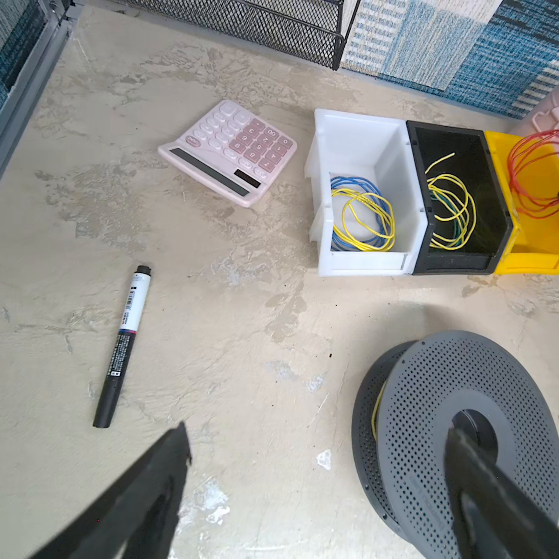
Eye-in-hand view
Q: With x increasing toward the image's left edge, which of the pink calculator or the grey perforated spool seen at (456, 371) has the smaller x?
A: the grey perforated spool
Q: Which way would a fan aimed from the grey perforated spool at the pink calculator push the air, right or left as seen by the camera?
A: left
